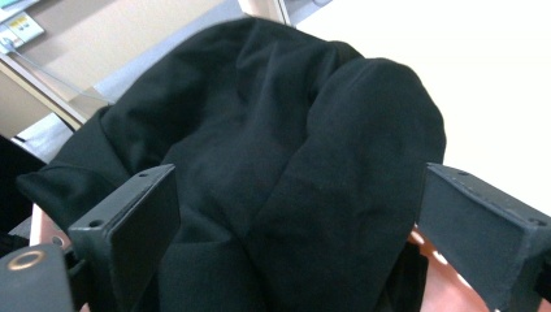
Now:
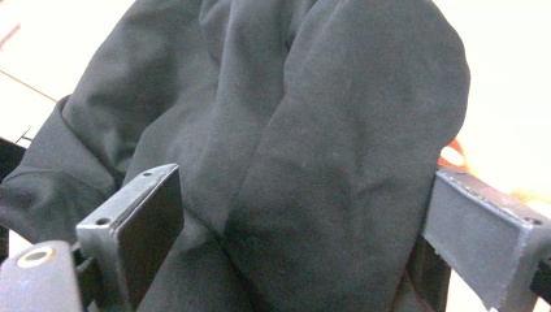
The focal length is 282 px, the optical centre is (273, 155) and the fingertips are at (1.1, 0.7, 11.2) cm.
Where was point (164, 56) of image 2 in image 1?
[198, 87]
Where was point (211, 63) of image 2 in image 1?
[237, 98]
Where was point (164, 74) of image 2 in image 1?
[195, 102]
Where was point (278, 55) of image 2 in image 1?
[302, 104]
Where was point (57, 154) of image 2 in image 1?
[89, 155]
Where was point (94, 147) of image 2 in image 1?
[121, 153]
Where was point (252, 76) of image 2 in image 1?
[281, 117]
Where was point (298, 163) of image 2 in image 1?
[316, 186]
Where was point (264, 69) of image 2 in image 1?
[291, 113]
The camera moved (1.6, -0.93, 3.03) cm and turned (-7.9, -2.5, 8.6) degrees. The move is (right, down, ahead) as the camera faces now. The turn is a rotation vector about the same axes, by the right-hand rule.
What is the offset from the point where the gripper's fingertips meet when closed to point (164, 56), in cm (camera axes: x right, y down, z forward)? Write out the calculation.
Same point in image 1: (198, 87)
Lens distortion: small
Without the rotation = (198, 87) rotated by (7.9, 2.5, -8.6) degrees = (196, 57)
Disparity in x = 196 - 164 = 32 px
Pixels from centre = 196 - 273 = -77 px
Depth = (focal length * move right - pixels from centre * move ahead) / disparity = (282 * 1.6 - (-77) * 3.03) / 32 = (451.2 - (-233.31)) / 32 = 684.51 / 32 = 21.4 cm
Right of the camera ~ -8.4 cm
Down from the camera ~ -7.6 cm
From the fingertips = (right, down, depth) - fingertips = (-8.4, -7.6, 21.4) - (1.1, 0.7, 11.2) = (-9.5, -8.3, 10.2) cm
Is that point where the fingertips would close? no
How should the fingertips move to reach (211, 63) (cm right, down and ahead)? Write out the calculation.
Same point in image 1: (237, 98)
Lens distortion: small
Without the rotation = (237, 98) rotated by (7.9, 2.5, -8.6) degrees = (237, 62)
Disparity in x = 237 - 211 = 26 px
Pixels from centre = 237 - 273 = -36 px
Depth = (focal length * move right - pixels from centre * move ahead) / disparity = (282 * 1.6 - (-36) * 3.03) / 26 = (451.2 - (-109.08)) / 26 = 560.28 / 26 = 21.5 cm
Right of the camera = (x - centre x) * depth / focal length = (211 - 273) * 21.5 / 282 = -4.7 cm
Down from the camera = (y - centre y) * depth / focal length = (63 - 155) * 21.5 / 282 = -7.0 cm
From the fingertips = (right, down, depth) - fingertips = (-4.7, -7.0, 21.5) - (1.1, 0.7, 11.2) = (-5.8, -7.7, 10.3) cm
Is that point where the fingertips would close? no
